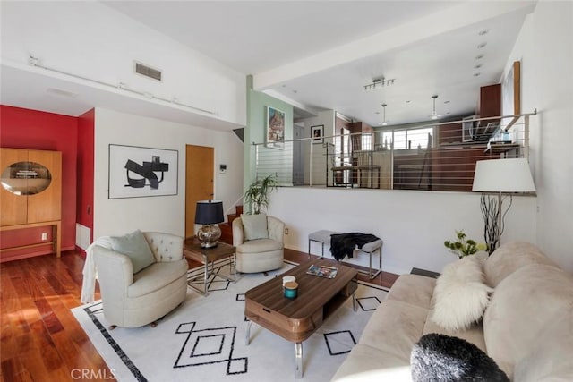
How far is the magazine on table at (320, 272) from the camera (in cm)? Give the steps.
Opposite edges: (308, 268), (336, 274)
Physical size: about 30.9 cm
Apparent size = sqrt((336 - 308)^2 + (274 - 268)^2) = 29 px
Focal length: about 240 px
Depth = focal length * physical size / apparent size = 240 * 30.9 / 29 = 255.7 cm
